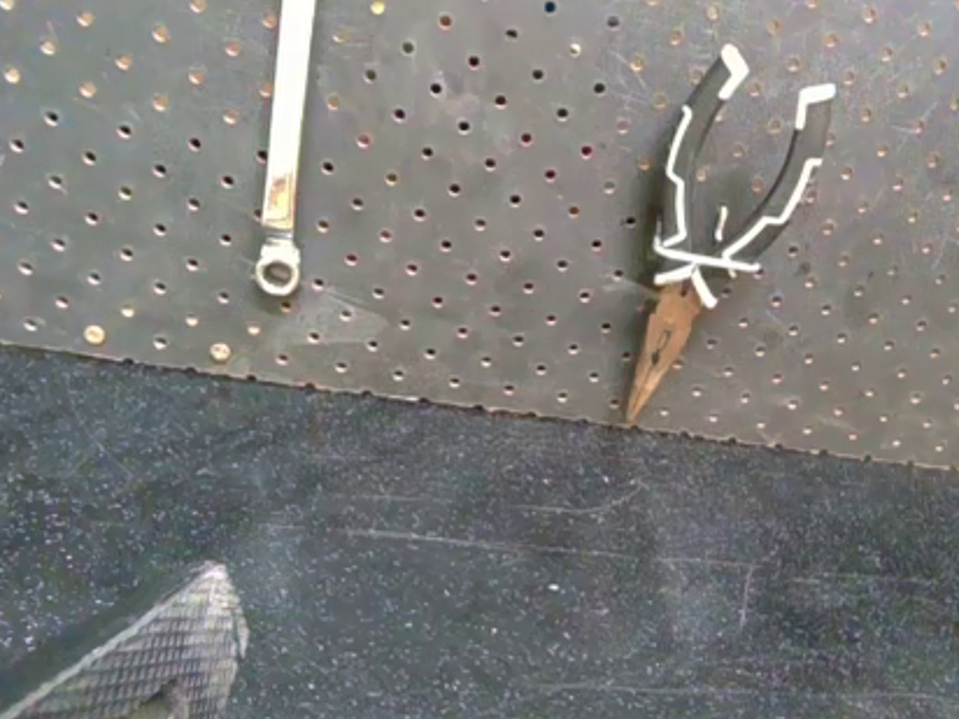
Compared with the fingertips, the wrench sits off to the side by 14.7 centimetres left.
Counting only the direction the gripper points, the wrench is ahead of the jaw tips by 22.7 centimetres.
